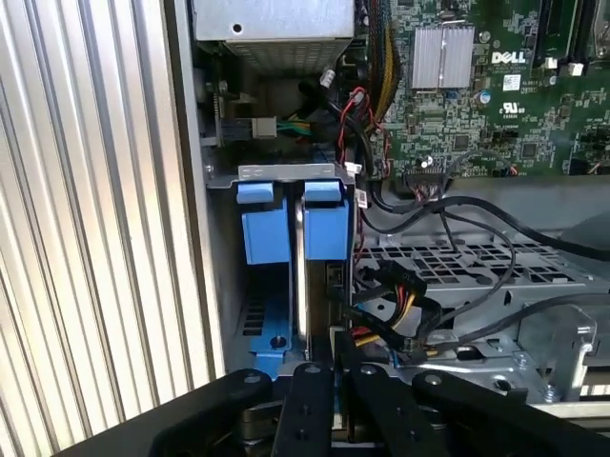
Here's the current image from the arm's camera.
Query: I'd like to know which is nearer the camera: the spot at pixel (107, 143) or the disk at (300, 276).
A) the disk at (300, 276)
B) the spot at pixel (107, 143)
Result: A) the disk at (300, 276)
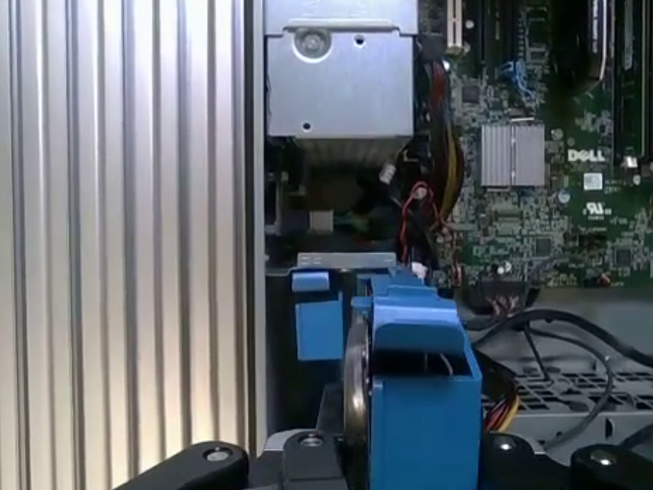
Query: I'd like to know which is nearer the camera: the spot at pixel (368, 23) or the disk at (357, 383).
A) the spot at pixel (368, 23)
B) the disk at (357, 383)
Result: B) the disk at (357, 383)
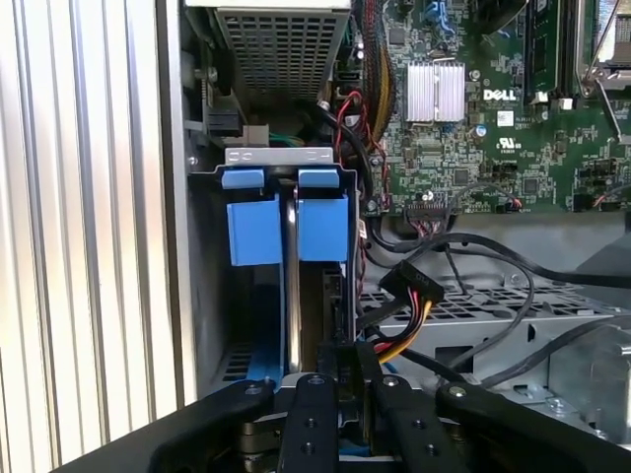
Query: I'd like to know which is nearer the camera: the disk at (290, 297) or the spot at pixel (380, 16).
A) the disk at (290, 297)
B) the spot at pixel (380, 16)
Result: A) the disk at (290, 297)
